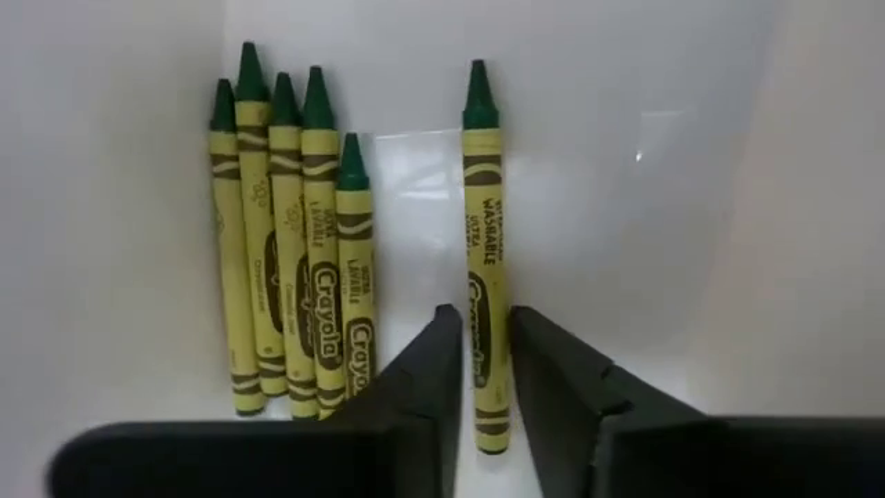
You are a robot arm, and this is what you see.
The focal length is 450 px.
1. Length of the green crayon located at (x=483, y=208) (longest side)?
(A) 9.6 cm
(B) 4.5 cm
A
